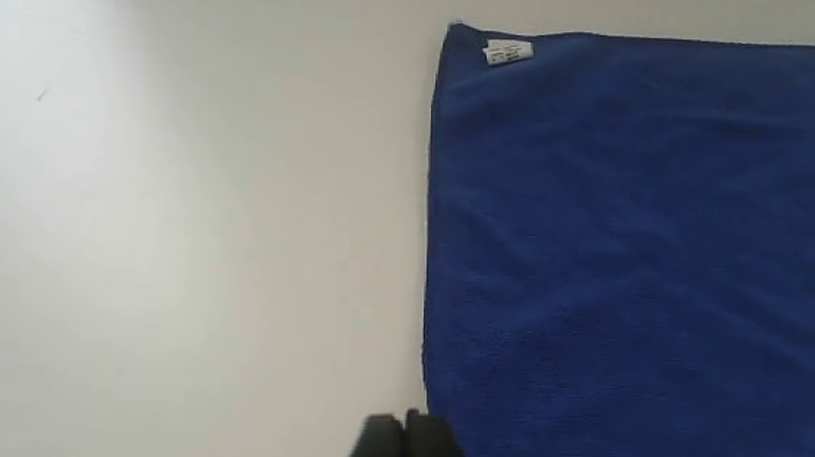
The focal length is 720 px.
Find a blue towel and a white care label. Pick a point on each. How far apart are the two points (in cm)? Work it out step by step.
Blue towel: pixel (645, 292), depth ≈ 34.8 cm
White care label: pixel (502, 50), depth ≈ 44.1 cm
Difference in the image plane ≈ 15.5 cm
Depth difference = 44.1 - 34.8 = 9.3 cm
Total distance = √(difference in the image plane² + depth difference²) = √(15.5² + 9.3²) = 18.1 cm
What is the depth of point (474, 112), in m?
0.414
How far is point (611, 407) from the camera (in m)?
0.314
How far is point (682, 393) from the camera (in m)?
0.318
